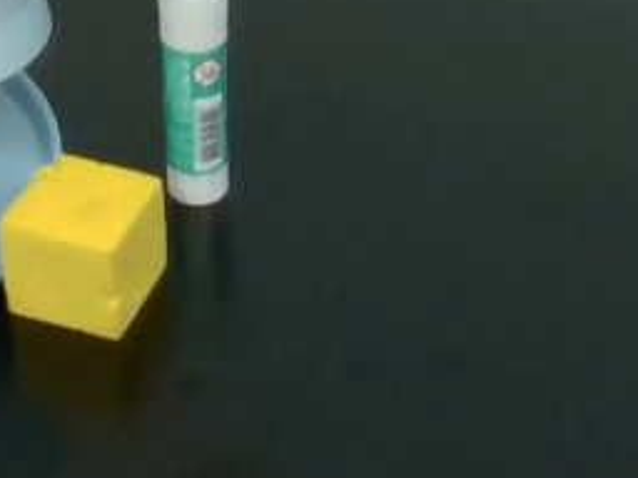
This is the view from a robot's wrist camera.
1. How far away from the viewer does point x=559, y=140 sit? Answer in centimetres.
Around 45.0 centimetres.
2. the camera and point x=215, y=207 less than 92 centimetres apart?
Yes.
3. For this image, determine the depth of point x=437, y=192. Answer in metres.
0.432 metres or so.
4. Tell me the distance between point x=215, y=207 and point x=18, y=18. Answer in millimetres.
About 83 millimetres.
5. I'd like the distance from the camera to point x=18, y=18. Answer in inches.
14.6 inches, roughly.
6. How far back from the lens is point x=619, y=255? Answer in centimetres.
41.6 centimetres, roughly.
